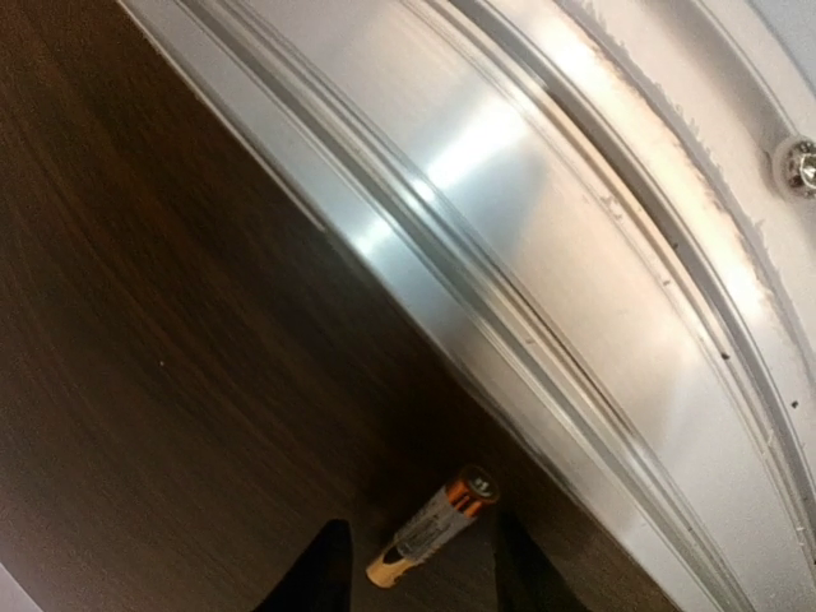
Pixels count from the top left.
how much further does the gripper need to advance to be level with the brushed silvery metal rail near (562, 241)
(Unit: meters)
0.006 m
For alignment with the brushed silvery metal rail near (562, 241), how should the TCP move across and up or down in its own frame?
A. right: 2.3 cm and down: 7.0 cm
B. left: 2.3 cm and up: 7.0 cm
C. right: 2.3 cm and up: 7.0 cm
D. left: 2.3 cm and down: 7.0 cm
C
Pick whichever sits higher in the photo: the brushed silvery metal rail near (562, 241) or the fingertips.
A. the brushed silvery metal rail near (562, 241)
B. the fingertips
A
